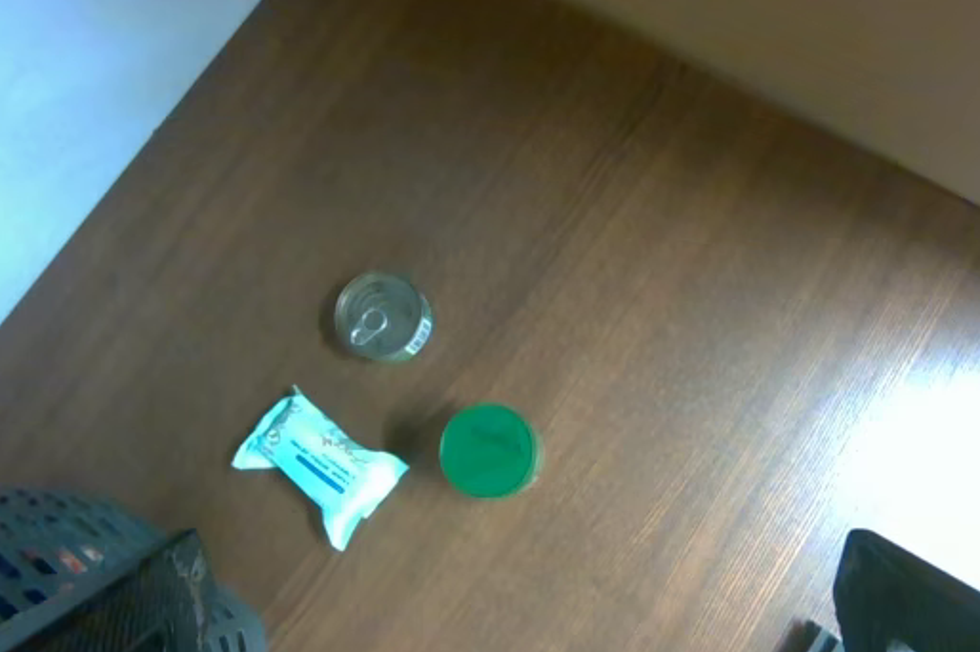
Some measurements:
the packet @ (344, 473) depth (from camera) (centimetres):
48.3
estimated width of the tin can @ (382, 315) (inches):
3.2
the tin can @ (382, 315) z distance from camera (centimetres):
51.3
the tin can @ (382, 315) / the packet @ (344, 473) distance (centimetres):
13.0
